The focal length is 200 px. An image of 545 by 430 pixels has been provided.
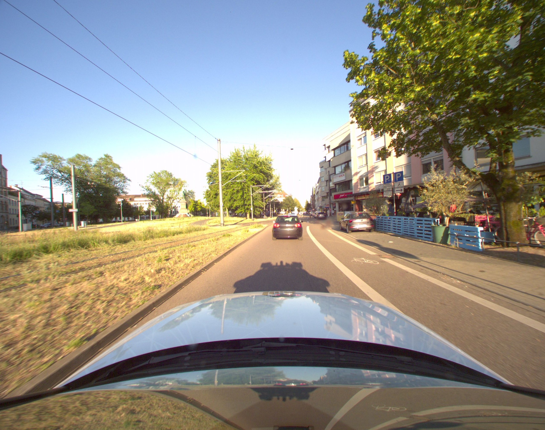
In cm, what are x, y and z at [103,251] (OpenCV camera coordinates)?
(-763, 162, 901)

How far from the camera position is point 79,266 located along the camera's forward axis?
617cm

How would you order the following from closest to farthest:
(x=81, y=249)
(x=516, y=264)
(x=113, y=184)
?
1. (x=516, y=264)
2. (x=81, y=249)
3. (x=113, y=184)

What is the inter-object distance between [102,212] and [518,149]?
8254 cm

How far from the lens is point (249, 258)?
7.02 metres

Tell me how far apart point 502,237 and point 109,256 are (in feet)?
46.8

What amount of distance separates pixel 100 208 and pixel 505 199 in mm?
80082

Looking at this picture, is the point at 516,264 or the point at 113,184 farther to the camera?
the point at 113,184

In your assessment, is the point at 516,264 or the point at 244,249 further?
the point at 244,249

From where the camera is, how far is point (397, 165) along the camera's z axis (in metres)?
23.6

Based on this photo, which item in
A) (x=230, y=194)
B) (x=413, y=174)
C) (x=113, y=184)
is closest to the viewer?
(x=413, y=174)

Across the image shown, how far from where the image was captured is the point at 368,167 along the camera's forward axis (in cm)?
2794

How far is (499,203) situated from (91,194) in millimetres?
78647

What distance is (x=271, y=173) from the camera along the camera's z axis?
46.2 metres

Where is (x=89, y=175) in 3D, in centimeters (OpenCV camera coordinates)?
(-5511, -1118, 6015)

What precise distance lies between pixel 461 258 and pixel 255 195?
38795 millimetres

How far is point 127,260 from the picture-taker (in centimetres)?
698

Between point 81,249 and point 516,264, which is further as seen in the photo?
point 81,249

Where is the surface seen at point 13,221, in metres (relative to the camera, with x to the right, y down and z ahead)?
(-95.15, 2.62, 73.93)

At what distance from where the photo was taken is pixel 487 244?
7.47 meters

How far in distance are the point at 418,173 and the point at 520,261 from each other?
60.9 ft

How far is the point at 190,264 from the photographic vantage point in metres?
5.89

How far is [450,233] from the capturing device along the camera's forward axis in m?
7.90
